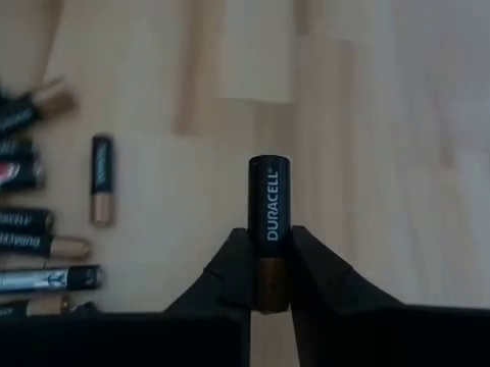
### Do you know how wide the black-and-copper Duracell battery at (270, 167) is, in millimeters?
I'd say 12 mm.

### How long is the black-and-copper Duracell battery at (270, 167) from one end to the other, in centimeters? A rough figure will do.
Around 5 cm long.

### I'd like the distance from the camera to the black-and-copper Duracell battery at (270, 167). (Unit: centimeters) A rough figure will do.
10 cm, roughly.

